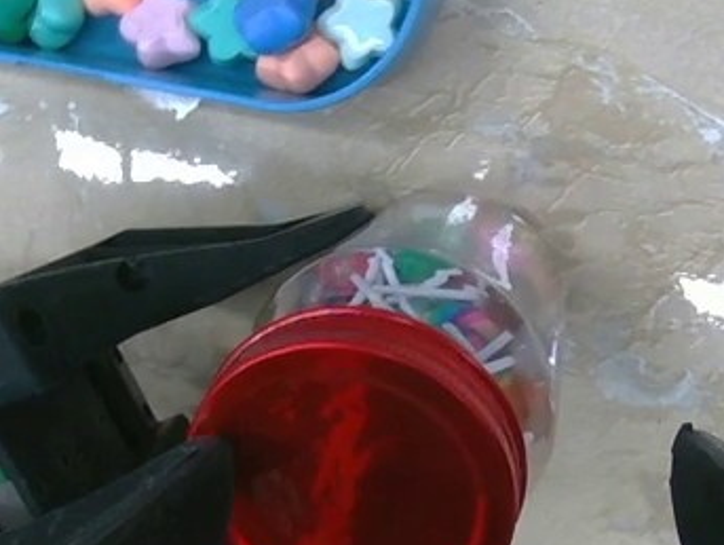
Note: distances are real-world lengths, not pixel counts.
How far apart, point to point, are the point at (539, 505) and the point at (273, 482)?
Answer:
Approx. 15.7cm
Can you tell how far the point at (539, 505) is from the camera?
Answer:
Approx. 28.5cm
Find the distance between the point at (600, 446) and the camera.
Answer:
Approx. 27.4cm
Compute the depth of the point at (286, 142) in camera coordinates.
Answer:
Approx. 27.2cm
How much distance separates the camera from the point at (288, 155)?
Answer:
Approx. 27.3cm
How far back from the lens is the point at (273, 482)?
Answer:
Approx. 15.7cm
